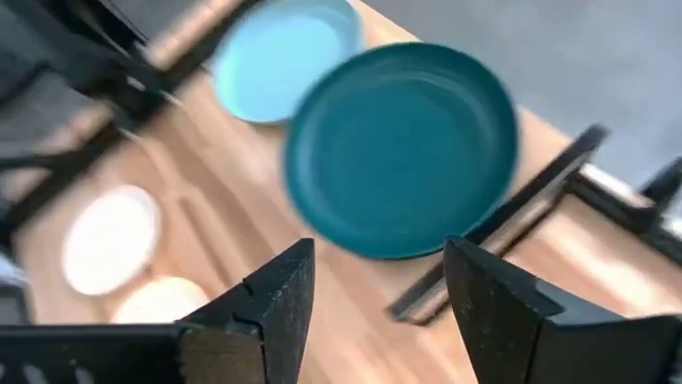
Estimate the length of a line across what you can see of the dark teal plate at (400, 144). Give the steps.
Real size ≈ 19.6 cm
Opposite edges: (300, 211), (504, 87)
Size in the image = √((504 − 300)² + (211 − 87)²) = 239 px
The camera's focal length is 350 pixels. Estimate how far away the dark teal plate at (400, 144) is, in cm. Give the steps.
Distance = focal length × real size / size in the image = 350 × 19.6 / 239 = 28.7 cm
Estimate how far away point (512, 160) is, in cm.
25.2
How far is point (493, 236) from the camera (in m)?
0.25
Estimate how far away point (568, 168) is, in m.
0.24
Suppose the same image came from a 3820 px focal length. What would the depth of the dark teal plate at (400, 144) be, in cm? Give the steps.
Distance = focal length × real size / size in the image = 3820 × 19.6 / 239 = 313.3 cm
